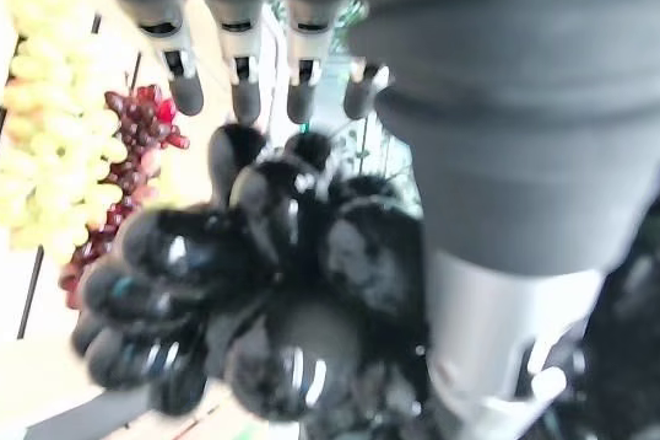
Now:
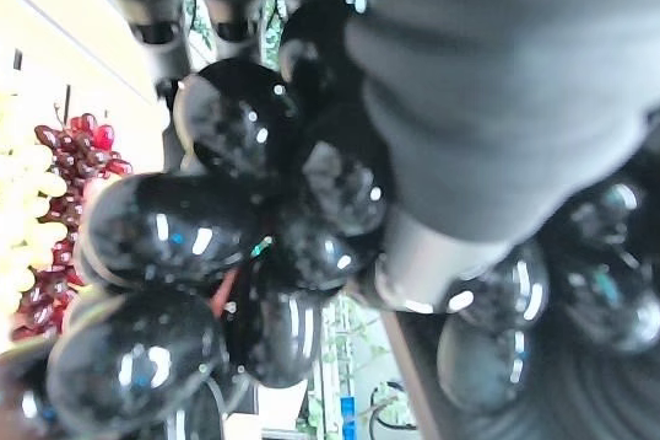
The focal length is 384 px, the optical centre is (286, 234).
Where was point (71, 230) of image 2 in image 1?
[126, 194]
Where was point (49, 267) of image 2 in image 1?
[102, 226]
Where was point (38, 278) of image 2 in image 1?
[91, 235]
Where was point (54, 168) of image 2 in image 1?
[118, 134]
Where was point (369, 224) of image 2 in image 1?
moved
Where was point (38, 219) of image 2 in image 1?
[98, 181]
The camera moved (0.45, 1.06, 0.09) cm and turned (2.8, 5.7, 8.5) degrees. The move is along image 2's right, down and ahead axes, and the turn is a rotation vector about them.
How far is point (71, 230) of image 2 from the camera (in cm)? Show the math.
In image 1: (126, 194)
Lens distortion: small
With the camera's turn undone = (126, 194) rotated by (-2.8, -5.7, -8.5) degrees = (77, 239)
Disparity in y = 239 - 230 = 9 px, too small to triangulate
Depth: about 39.7 cm
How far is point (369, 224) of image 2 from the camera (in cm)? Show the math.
In image 1: it moved, so can't triangulate
Depth: about 8.5 cm
